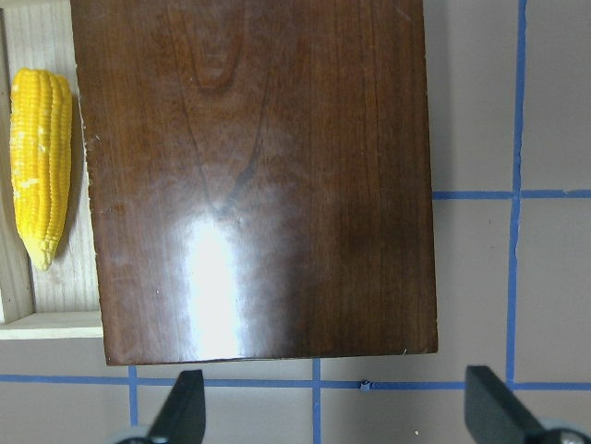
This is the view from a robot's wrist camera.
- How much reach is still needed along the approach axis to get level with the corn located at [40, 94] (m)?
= 0.225
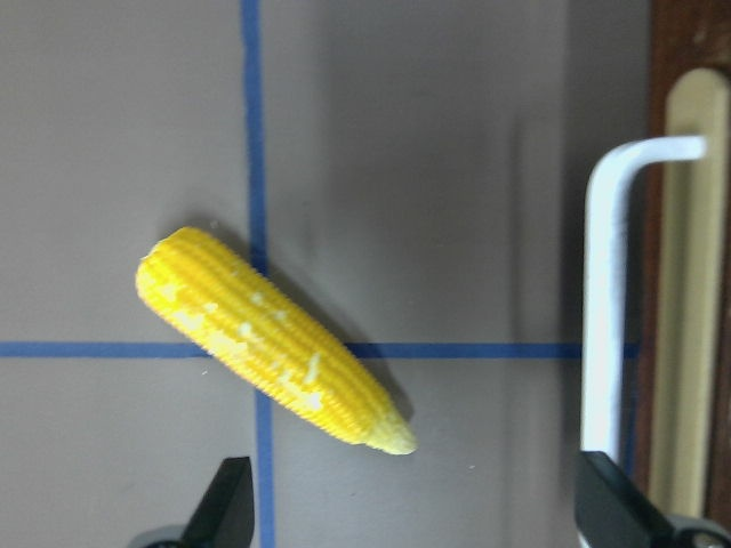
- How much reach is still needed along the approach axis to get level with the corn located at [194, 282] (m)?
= 0.108
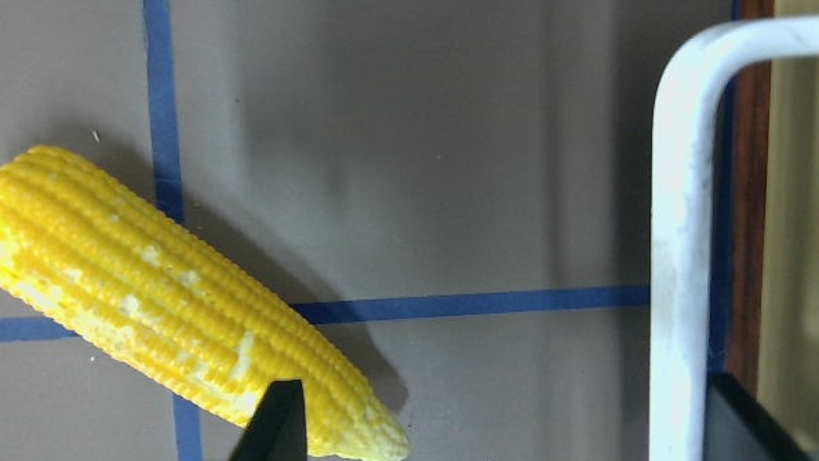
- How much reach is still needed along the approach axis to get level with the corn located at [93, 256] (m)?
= 0.048
